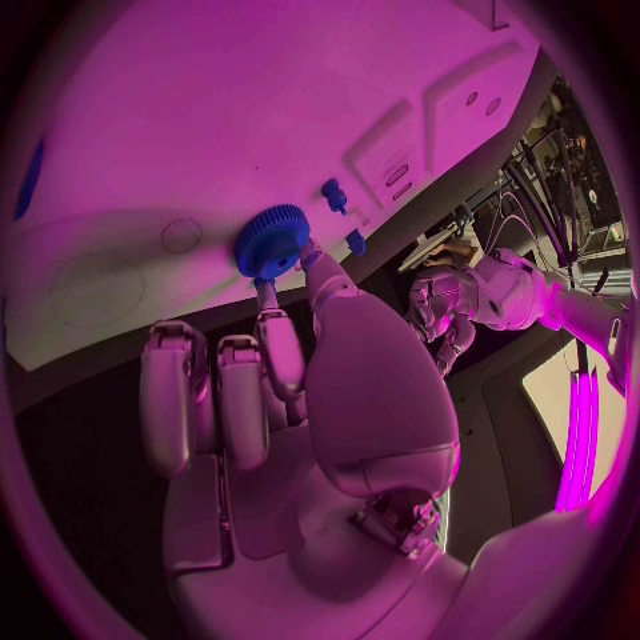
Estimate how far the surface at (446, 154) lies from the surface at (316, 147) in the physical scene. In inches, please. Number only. 6.3
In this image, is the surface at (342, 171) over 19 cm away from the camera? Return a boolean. False
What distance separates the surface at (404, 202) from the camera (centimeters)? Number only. 20.8
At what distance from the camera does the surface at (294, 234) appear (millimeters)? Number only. 124
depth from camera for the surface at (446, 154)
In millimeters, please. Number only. 129
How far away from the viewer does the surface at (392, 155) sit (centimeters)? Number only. 10.6
